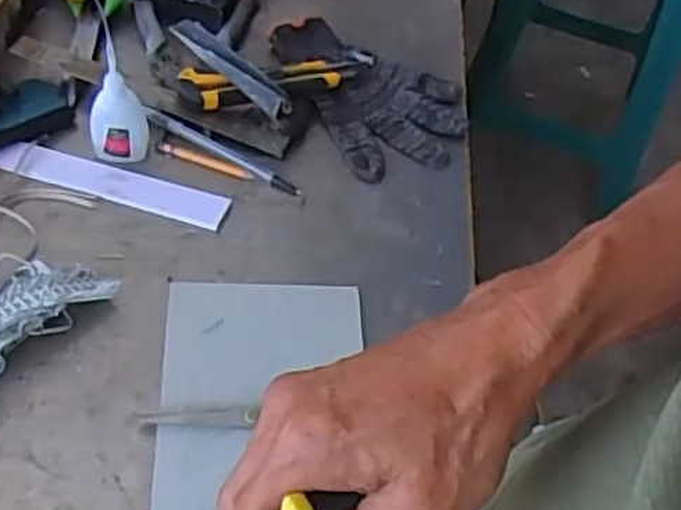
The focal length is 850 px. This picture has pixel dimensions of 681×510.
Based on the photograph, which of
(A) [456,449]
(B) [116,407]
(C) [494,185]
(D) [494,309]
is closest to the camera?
(A) [456,449]

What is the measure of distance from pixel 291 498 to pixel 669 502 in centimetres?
11.9

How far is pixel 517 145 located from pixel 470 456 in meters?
1.52

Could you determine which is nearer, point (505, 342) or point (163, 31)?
point (505, 342)

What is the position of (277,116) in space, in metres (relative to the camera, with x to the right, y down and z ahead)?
(-0.051, -0.112, 0.683)

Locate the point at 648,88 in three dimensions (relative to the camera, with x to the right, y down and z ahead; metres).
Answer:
(0.585, -0.318, 1.659)

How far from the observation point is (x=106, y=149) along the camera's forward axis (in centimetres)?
66.9

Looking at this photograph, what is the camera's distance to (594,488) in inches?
12.18

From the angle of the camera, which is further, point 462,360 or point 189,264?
point 189,264

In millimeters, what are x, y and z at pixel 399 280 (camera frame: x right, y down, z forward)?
(44, 19, 644)

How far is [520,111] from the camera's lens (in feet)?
5.92

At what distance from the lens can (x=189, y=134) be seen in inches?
27.32

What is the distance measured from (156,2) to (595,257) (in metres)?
0.56

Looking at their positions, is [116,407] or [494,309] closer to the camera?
[494,309]

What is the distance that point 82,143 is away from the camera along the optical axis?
684 mm

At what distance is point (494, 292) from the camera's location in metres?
0.33

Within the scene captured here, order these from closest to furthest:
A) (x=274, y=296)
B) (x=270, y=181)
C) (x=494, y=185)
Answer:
(x=274, y=296) < (x=270, y=181) < (x=494, y=185)

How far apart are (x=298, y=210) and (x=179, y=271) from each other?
0.360ft

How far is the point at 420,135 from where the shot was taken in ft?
2.41

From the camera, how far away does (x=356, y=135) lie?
28.35 inches

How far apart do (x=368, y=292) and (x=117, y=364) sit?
189 millimetres

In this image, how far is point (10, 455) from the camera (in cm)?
52.8

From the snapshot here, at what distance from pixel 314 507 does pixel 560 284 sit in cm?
12.2
